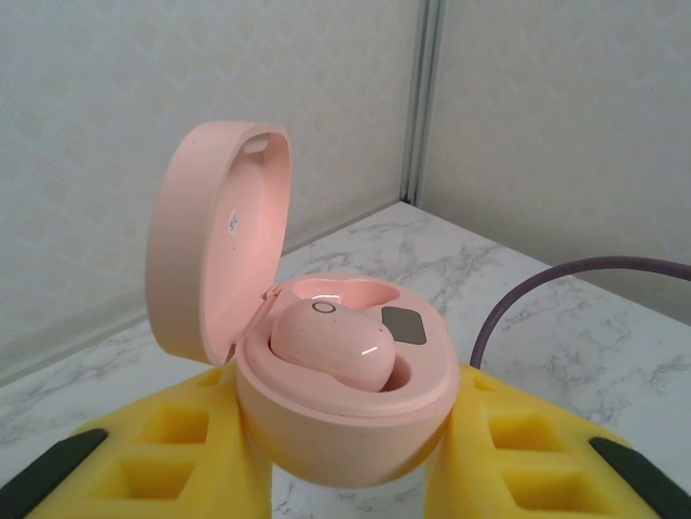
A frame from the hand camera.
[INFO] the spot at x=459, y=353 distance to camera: 534 millimeters
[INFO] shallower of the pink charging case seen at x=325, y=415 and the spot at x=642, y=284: the pink charging case seen at x=325, y=415
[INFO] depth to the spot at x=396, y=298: 99 millimeters
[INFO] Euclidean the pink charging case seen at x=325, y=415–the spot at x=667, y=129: 721 millimeters
